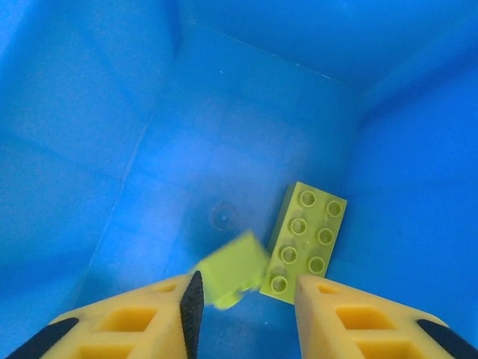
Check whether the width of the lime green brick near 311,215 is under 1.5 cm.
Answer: no
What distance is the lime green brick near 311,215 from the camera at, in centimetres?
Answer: 16.3 cm
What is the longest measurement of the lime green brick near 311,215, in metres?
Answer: 0.063 m
